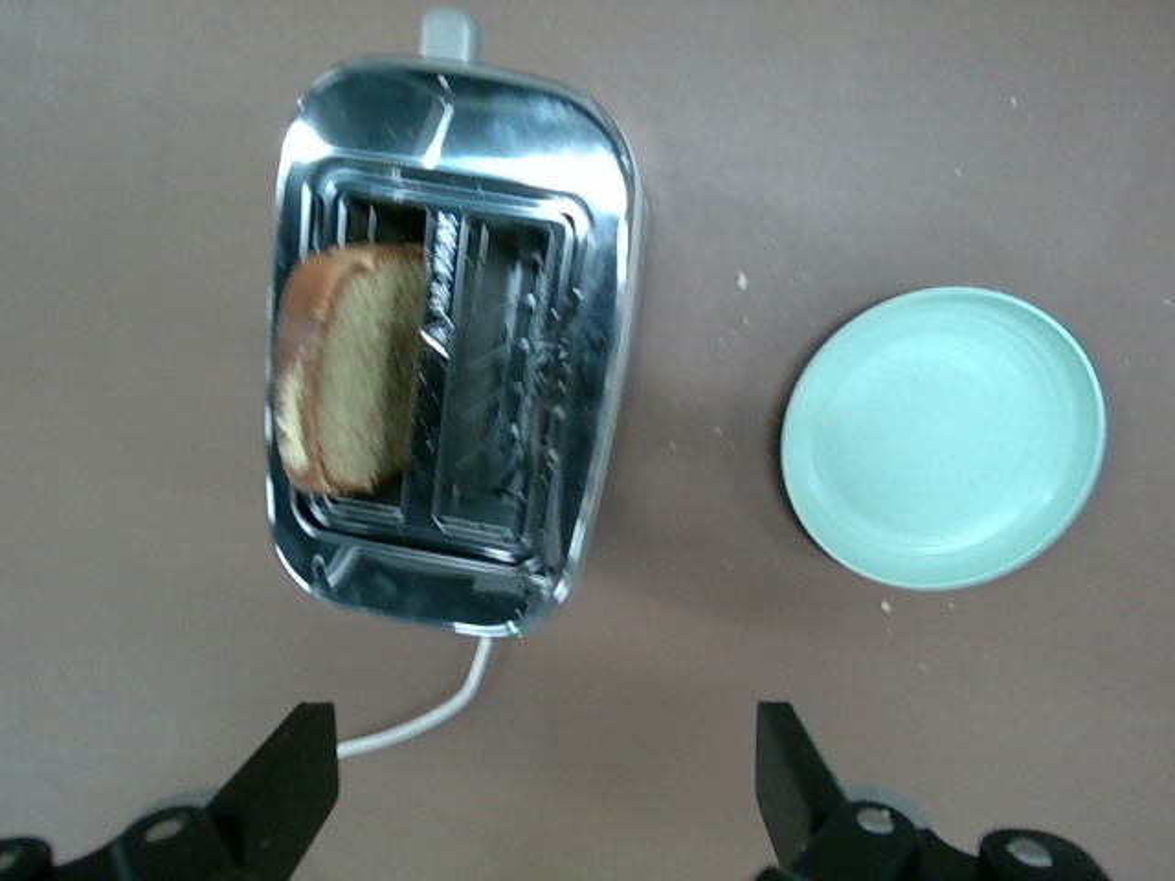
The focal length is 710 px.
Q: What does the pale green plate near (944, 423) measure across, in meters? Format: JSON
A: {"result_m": 0.197}
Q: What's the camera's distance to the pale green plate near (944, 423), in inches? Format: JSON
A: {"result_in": 18.3}
